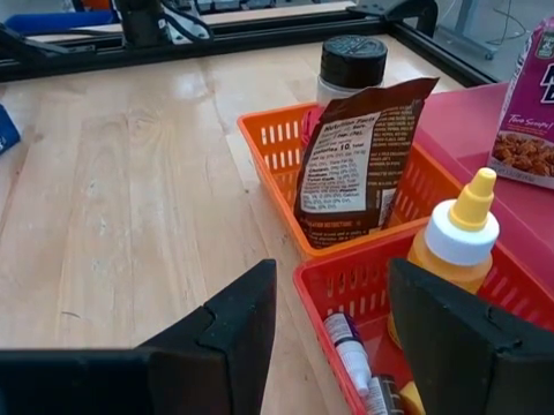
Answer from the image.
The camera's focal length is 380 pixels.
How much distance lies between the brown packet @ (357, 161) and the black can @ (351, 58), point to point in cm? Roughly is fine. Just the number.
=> 8
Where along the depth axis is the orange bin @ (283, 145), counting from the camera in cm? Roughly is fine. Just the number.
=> 32
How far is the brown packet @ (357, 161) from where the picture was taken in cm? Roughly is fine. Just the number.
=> 21
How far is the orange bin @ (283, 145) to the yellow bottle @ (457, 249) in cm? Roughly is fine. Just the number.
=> 20
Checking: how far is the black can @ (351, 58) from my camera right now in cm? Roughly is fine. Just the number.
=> 24
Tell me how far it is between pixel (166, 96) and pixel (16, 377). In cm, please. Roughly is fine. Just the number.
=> 45
